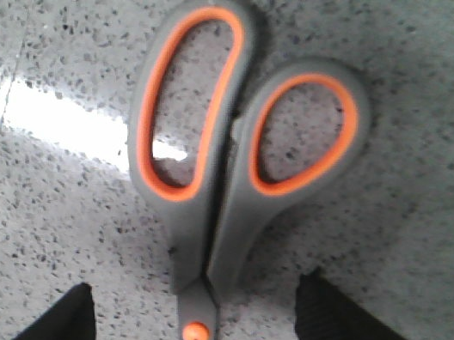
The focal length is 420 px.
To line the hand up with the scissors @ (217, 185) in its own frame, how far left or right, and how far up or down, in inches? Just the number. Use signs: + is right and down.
[0.3, -0.9]
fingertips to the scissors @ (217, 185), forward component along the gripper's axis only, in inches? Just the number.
1.7
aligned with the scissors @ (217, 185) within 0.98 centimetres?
no
